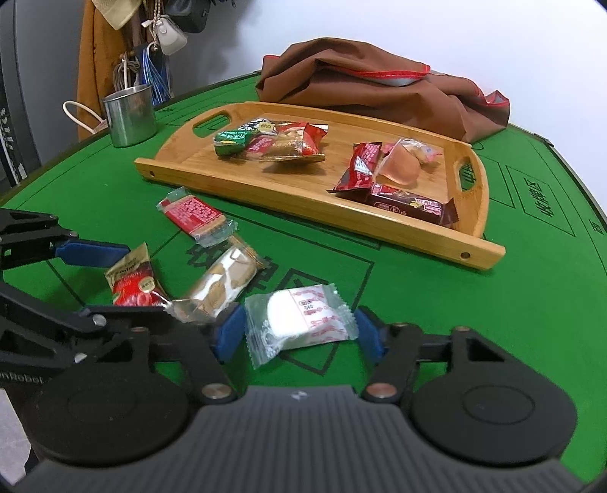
**Let me know the depth of the metal cup near (128, 113). Round it.**
36 centimetres

**Tell me: the white wrapped snack near (303, 318) or pixel (432, 171), which is nearer the camera?**
the white wrapped snack near (303, 318)

**Which one's nearer, pixel (241, 157) or pixel (305, 362)?**
pixel (305, 362)

